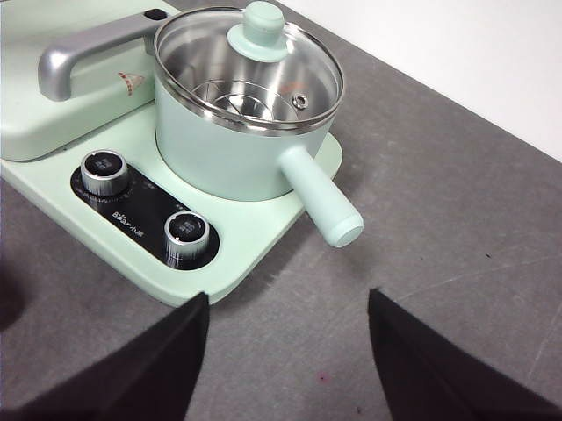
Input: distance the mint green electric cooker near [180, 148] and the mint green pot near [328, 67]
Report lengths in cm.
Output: 14.5
